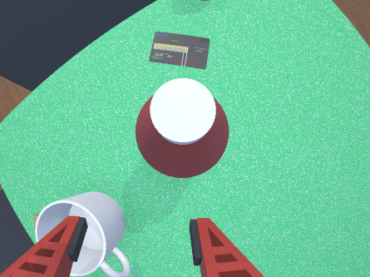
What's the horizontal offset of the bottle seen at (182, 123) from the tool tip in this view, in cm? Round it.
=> 2 centimeters to the right
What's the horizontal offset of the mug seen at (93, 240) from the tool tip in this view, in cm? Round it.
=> 10 centimeters to the left
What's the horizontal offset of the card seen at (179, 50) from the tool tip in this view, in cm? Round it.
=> 4 centimeters to the right
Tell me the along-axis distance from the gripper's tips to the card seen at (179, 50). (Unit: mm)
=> approx. 302 millimeters
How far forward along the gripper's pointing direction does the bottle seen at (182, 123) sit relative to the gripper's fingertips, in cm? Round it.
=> approx. 3 centimeters
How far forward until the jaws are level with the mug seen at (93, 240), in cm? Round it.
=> approx. 16 centimeters
